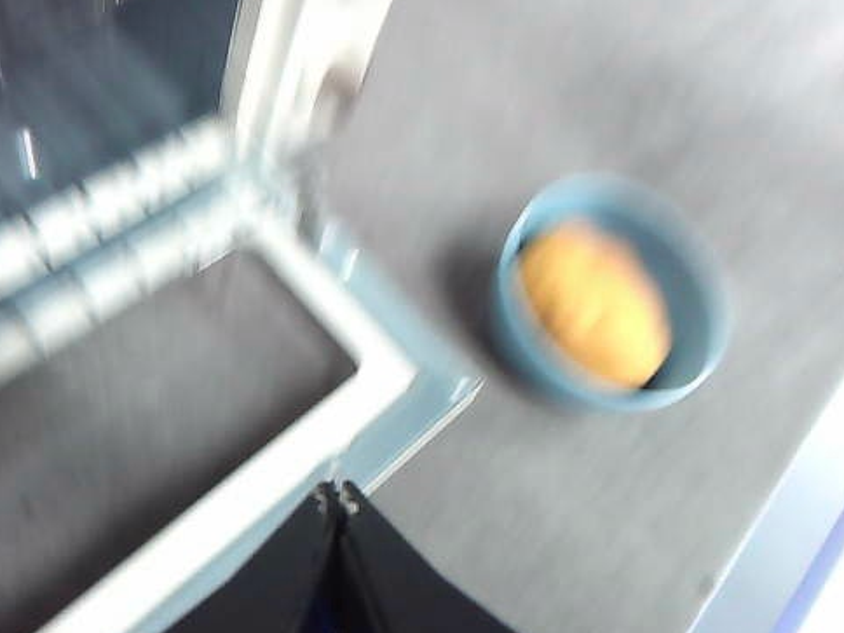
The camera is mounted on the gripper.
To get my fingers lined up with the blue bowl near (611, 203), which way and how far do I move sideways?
Probably 15.1 centimetres right.
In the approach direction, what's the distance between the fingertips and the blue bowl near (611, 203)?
33.4 centimetres in the pointing direction.
